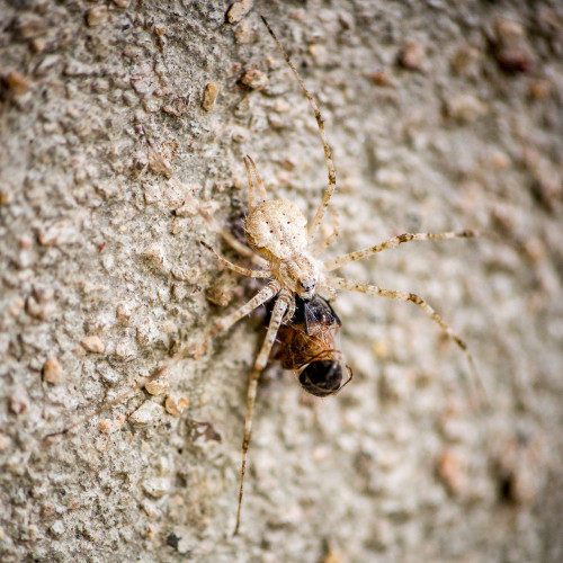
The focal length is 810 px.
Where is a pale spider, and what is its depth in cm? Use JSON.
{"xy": [286, 274], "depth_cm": 5.7}
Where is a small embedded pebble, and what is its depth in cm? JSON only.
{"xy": [148, 413], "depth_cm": 5.3}
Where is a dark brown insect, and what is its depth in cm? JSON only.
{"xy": [312, 347], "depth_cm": 5.4}
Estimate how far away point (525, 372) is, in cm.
6.8
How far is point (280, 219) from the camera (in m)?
0.054
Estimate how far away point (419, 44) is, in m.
0.061
